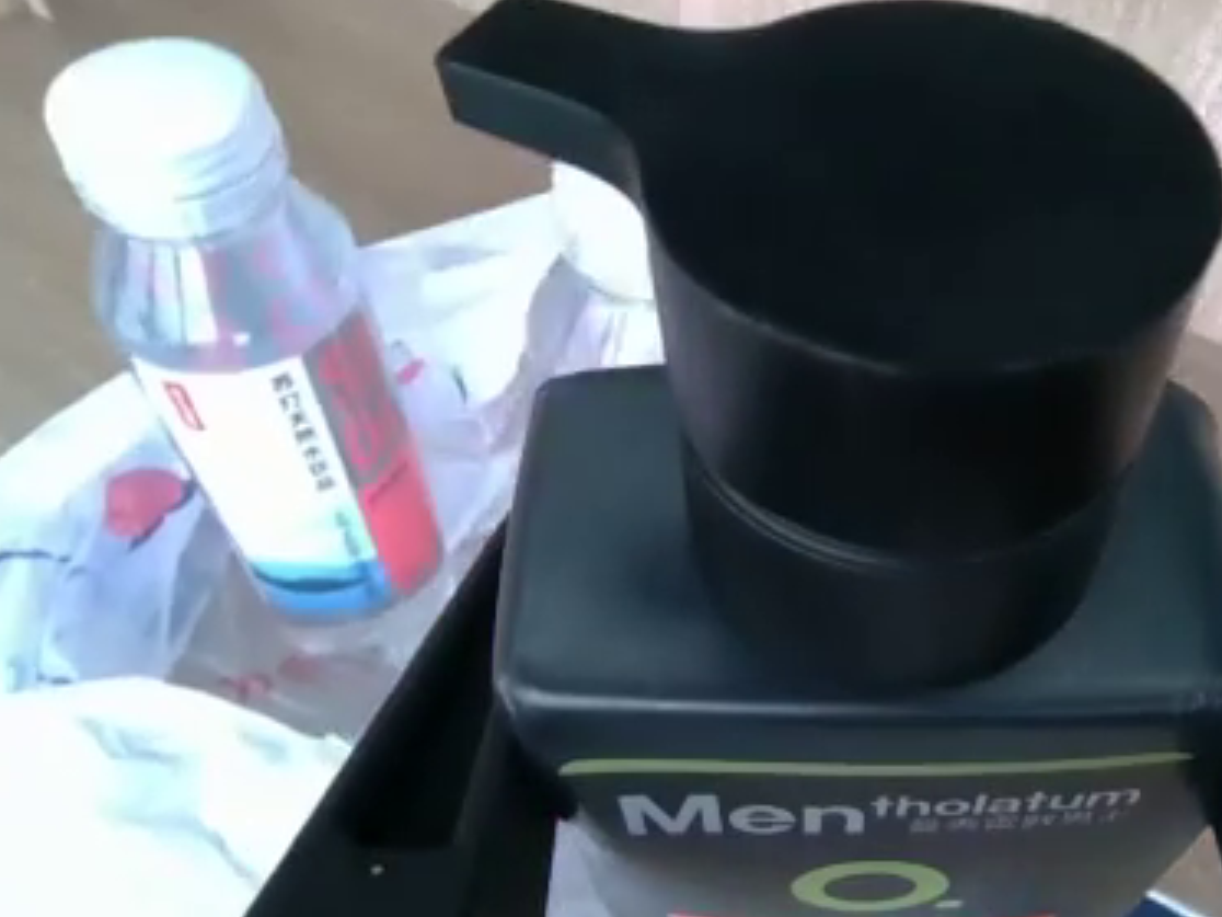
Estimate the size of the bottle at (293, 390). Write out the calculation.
True size ≈ 13.5 cm
Edges: (94, 55), (411, 589)
Size in the image = √((411 − 94)² + (589 − 55)²) = 621 px
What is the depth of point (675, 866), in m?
0.104
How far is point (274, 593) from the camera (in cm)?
26.6
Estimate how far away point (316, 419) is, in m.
0.221
